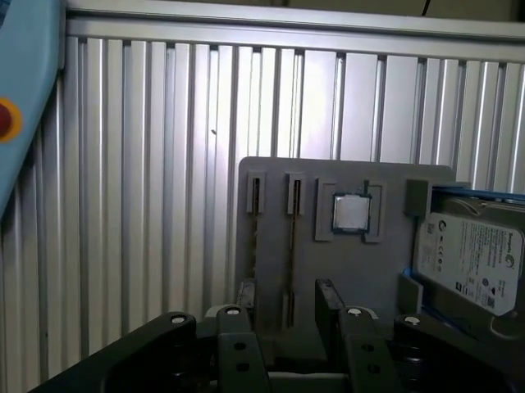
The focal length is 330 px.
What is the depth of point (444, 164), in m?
0.315
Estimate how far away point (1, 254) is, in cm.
31.0
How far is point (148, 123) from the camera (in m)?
0.302
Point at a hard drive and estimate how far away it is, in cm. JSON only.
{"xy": [472, 253], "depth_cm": 23.1}
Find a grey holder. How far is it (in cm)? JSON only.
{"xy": [386, 271], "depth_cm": 31.4}
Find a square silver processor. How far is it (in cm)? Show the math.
Position in the image: (351, 213)
Edge pixels: (349, 231), (352, 194)
Apparent span = sqrt((352 - 349)^2 + (231 - 194)^2) = 37 px
Physical span ≈ 3.4 cm
Depth = focal length * physical span / apparent span = 330 * 3.4 / 37 = 30.3 cm
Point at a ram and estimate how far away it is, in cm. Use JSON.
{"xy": [293, 237], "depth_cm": 30.4}
